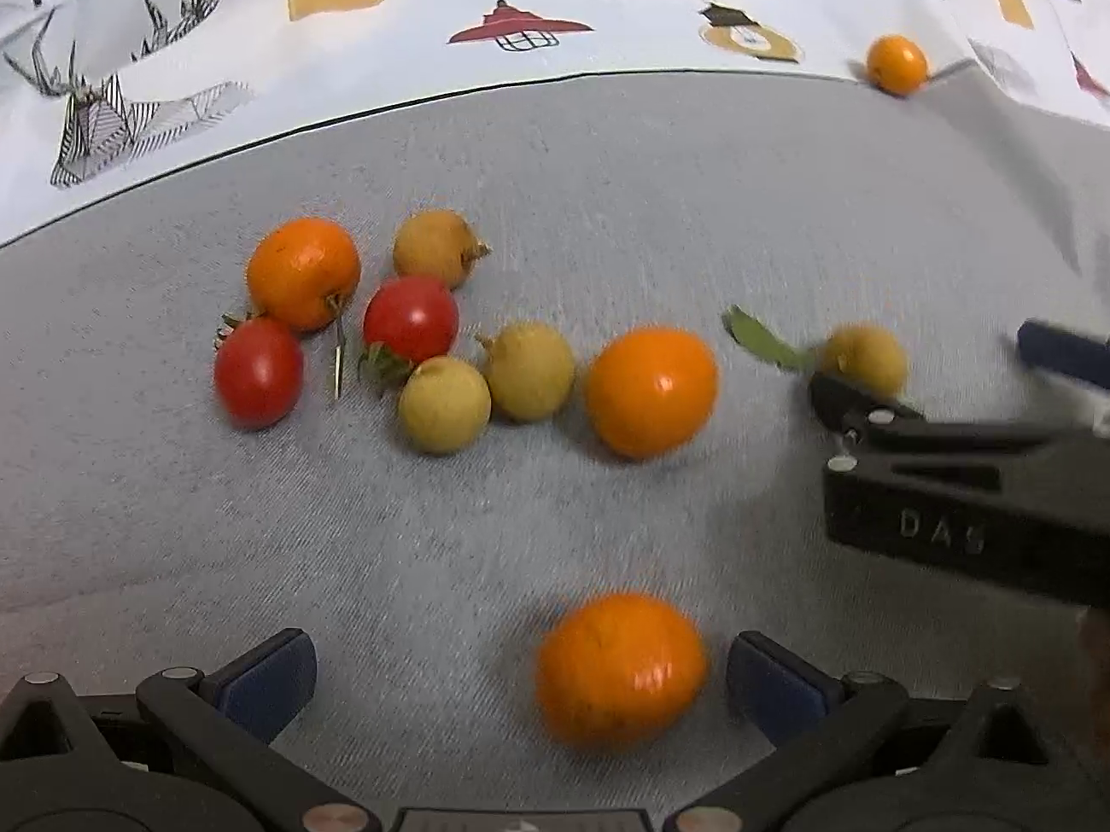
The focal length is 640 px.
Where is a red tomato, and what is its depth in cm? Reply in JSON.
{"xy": [260, 360], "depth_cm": 17.6}
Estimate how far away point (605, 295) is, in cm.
20.5
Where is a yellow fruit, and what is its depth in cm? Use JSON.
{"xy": [436, 245], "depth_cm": 19.0}
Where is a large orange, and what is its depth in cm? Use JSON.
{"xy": [621, 668], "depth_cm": 12.6}
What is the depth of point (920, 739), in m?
0.078
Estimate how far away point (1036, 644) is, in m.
0.149
